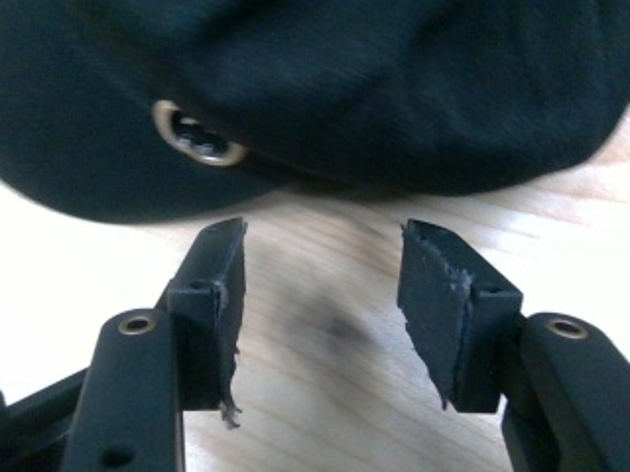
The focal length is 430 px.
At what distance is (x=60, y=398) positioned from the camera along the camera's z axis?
0.194ft

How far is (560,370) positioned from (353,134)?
53mm

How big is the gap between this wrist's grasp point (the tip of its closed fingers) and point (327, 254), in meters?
0.026

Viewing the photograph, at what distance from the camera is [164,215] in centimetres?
13.2

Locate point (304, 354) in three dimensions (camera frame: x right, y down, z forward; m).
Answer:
(-0.003, 0.034, 0.124)

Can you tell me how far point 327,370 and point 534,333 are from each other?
0.067 m

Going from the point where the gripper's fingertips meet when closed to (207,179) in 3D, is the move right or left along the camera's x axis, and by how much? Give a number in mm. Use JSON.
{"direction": "left", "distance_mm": 31}

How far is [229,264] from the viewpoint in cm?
7.8

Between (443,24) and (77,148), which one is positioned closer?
(443,24)

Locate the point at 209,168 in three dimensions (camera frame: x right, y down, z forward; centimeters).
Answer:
(-3.1, -2.0, 12.2)

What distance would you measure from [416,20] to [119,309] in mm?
109

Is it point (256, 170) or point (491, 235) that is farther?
point (491, 235)

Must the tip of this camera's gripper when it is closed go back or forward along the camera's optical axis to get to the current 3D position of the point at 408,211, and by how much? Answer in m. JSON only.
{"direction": "forward", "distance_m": 0.034}

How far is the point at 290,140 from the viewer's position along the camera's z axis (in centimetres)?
8.8

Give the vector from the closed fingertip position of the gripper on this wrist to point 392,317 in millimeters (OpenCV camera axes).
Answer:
(23, 18, 19)

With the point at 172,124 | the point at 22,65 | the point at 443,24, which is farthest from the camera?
the point at 22,65

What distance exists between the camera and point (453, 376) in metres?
0.077

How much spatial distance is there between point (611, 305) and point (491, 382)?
0.088 m

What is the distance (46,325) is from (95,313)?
1.4 centimetres

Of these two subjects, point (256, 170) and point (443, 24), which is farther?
point (256, 170)

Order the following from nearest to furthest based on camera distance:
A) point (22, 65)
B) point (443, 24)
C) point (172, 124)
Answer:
point (443, 24) → point (172, 124) → point (22, 65)

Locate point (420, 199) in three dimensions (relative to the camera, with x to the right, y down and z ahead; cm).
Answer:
(3.5, -1.2, 14.9)

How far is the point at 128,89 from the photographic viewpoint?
0.119 meters

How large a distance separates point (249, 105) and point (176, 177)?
52mm

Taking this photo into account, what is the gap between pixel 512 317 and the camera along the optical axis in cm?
7.2

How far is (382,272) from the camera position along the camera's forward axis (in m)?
0.137

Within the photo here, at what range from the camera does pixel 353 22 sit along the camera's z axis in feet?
0.260
